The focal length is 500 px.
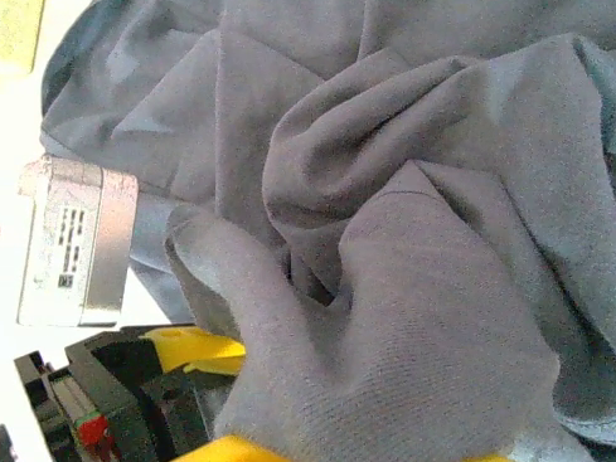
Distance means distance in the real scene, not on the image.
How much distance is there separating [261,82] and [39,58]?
12.19 inches

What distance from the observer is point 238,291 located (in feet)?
0.34

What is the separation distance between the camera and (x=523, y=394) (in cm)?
8.1

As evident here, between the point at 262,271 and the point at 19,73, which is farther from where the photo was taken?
the point at 19,73

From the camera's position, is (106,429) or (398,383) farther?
(106,429)

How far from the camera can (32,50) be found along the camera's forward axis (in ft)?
1.46

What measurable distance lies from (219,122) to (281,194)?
0.05m

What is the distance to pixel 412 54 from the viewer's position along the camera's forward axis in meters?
0.22

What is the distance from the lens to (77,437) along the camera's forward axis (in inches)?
5.10

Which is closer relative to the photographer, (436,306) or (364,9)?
(436,306)

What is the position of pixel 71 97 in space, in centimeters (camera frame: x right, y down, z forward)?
(-18.4, -10.4, 39.3)

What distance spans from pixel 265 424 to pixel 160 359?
123 millimetres

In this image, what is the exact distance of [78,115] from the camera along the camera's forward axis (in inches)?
15.14

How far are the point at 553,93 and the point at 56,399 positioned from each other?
0.610 ft

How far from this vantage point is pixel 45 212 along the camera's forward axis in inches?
5.01

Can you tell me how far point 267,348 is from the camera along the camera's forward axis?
81mm

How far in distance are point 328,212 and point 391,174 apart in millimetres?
31

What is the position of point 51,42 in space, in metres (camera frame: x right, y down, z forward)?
(-0.221, -0.163, 0.436)

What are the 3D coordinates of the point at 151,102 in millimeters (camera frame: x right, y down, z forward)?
(-94, -77, 303)

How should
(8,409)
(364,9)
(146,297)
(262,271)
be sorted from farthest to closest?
(8,409) → (146,297) → (364,9) → (262,271)

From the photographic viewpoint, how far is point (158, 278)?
0.30 metres

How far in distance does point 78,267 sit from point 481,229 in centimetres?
12.0

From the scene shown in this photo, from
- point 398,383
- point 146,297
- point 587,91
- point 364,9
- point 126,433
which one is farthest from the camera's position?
point 146,297
